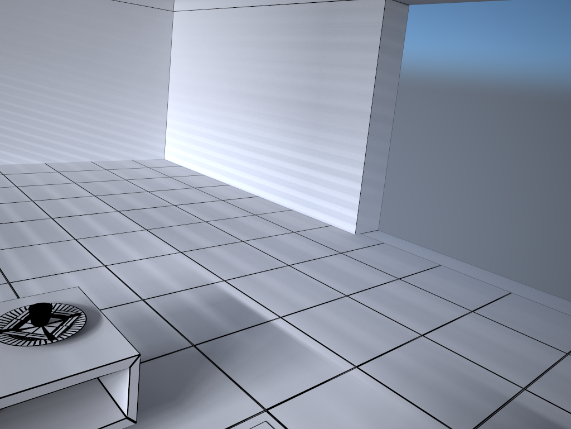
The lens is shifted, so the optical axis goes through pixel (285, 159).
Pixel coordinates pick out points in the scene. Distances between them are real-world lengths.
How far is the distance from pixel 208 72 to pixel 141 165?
1637mm

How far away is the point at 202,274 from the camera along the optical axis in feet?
11.4

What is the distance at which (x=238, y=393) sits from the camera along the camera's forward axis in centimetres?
223

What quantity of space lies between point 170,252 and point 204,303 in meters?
0.89

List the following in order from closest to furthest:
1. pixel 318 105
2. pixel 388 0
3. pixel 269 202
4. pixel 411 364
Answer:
pixel 411 364 < pixel 388 0 < pixel 318 105 < pixel 269 202

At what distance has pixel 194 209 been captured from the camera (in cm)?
508

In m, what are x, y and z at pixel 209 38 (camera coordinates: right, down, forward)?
(-1.01, -1.61, 6.57)

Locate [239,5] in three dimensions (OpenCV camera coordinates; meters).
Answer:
(-0.57, -1.90, 6.05)

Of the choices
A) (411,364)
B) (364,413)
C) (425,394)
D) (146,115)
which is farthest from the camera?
(146,115)

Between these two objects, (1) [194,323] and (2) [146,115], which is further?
(2) [146,115]

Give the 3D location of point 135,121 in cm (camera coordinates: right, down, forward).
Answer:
(-220, -56, 720)

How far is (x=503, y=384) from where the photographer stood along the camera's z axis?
251 centimetres

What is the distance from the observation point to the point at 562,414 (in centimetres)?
232

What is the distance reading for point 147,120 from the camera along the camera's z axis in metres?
7.33

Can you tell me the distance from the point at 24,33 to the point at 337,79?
3.97m

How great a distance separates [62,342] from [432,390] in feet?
5.62

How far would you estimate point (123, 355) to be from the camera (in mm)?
1765

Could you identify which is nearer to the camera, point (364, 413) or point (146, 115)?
point (364, 413)

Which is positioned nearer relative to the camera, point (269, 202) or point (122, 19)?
point (269, 202)

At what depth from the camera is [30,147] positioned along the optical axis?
6333mm

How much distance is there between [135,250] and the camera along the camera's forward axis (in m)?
3.80

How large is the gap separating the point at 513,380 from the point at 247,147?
13.3 ft

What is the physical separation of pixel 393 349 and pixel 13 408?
1.86 meters
